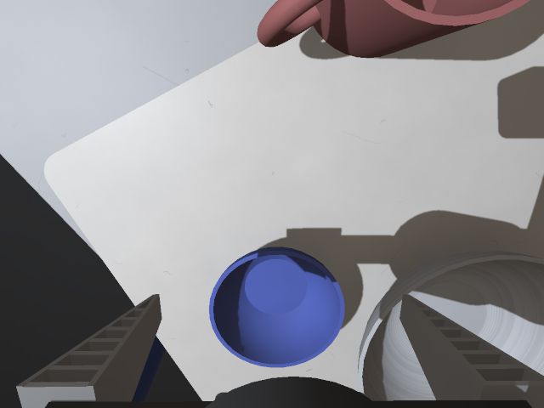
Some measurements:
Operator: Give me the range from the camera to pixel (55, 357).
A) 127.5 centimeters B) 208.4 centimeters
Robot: A)
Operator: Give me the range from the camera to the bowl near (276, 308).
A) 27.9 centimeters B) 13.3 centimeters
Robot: A)
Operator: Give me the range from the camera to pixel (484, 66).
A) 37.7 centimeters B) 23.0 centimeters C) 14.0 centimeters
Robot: B)
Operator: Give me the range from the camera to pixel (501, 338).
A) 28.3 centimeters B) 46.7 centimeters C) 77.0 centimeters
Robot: A)
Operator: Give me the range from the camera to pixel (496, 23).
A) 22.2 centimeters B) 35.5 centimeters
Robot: A)
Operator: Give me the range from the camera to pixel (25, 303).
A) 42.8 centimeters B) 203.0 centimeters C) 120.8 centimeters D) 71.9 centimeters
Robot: C)
